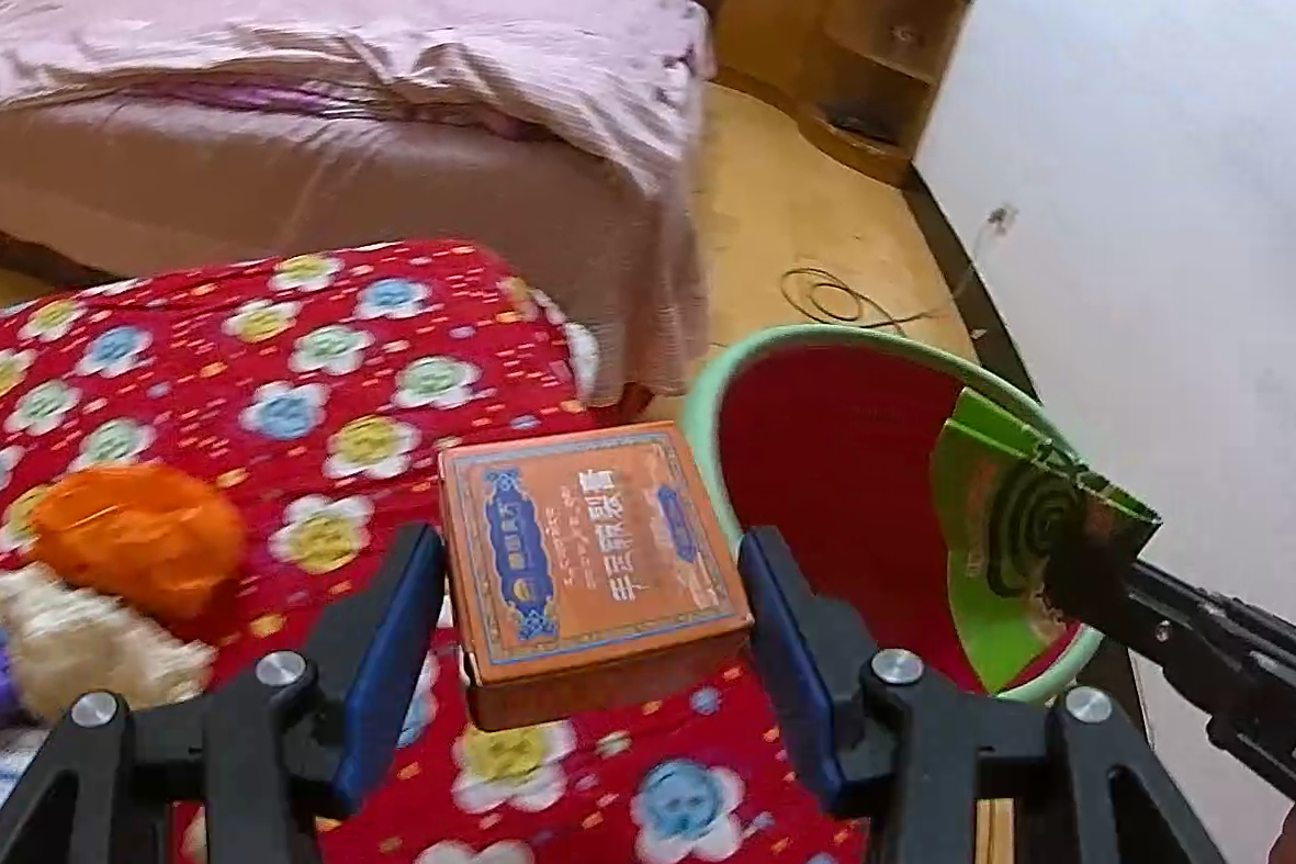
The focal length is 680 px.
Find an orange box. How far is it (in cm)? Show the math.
Position in the image: (590, 556)
Opposite edges: (450, 593), (725, 544)
Size in the image = √((725 − 450)² + (593 − 544)²) = 279 px
True size ≈ 4.7 cm
Distance from the camera = focal length × true size ÷ size in the image = 680 × 4.7 ÷ 279 = 11.5 cm
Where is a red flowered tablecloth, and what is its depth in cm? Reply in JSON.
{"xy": [255, 395], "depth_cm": 29.2}
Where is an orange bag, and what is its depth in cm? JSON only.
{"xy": [138, 535], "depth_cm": 17.2}
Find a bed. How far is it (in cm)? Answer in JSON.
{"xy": [300, 77], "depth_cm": 84.5}
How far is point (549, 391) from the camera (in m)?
0.33
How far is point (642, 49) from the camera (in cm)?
109.5
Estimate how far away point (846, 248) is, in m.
1.84
